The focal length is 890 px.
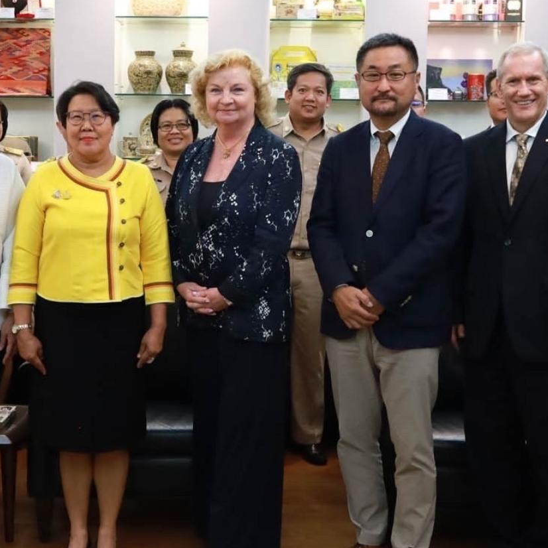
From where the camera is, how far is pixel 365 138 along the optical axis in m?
2.87

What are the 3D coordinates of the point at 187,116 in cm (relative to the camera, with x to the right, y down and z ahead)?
(-42, -76, 425)

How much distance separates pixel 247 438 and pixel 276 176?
2.75 ft

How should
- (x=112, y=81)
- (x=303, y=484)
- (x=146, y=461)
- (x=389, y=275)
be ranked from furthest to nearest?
1. (x=112, y=81)
2. (x=303, y=484)
3. (x=146, y=461)
4. (x=389, y=275)

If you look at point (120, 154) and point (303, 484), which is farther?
point (120, 154)

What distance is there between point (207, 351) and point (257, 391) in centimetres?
21

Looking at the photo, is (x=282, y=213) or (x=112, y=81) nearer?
(x=282, y=213)

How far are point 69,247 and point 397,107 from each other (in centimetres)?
110

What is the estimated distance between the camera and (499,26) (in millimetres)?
5617

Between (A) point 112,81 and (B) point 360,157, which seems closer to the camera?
(B) point 360,157

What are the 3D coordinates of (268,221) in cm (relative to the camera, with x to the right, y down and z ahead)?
(-2, -16, 277)

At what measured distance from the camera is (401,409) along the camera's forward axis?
9.13ft

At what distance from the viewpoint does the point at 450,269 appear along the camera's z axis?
2.88 metres

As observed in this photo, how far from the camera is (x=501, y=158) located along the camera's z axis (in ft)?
9.25

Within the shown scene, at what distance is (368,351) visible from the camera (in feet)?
9.34

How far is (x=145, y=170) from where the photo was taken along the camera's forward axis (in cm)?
289

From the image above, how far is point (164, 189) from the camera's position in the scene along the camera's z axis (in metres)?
4.39

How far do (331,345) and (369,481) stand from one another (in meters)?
0.45

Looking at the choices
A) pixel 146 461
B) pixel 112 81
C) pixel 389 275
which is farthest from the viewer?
pixel 112 81

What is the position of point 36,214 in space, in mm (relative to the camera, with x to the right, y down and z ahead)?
(-753, -188, 2796)

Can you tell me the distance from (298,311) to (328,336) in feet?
4.03

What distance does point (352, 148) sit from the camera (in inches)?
113

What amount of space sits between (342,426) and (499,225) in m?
0.81
